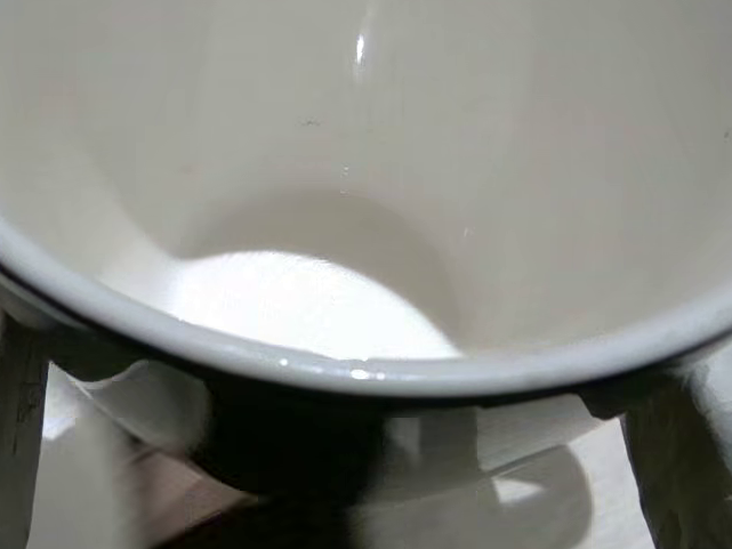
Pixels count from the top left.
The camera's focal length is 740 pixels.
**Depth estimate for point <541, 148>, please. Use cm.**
~11.8cm.

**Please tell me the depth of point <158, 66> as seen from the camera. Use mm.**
~111mm.

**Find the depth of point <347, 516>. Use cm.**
~17.1cm.

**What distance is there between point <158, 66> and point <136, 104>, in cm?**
~0.7cm.

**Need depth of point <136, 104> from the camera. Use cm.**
~11.0cm.

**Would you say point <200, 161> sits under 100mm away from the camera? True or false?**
False.

